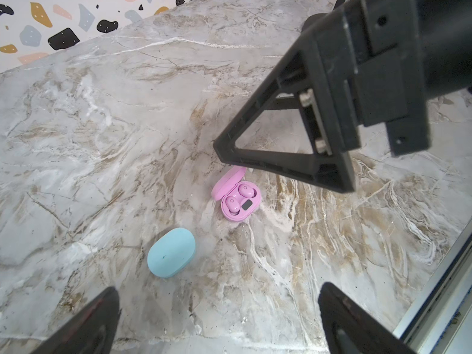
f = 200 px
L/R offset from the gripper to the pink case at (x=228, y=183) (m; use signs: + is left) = -0.02
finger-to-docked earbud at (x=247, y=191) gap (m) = 0.19
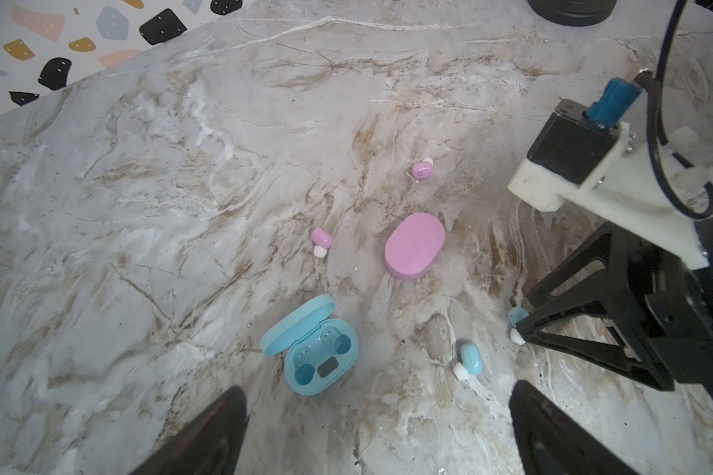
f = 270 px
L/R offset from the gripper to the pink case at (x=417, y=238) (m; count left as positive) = -0.04
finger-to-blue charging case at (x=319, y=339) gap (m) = 0.12
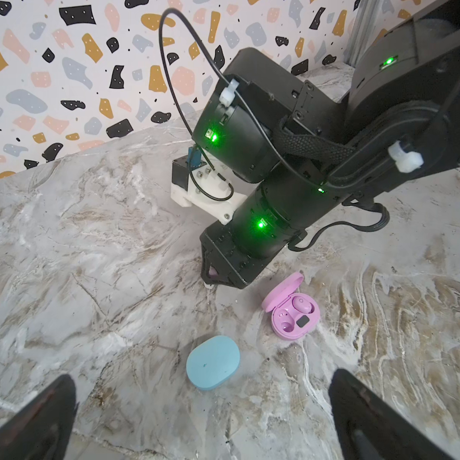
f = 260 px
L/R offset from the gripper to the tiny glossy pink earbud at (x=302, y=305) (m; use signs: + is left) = -0.12
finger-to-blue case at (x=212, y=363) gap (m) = 0.19
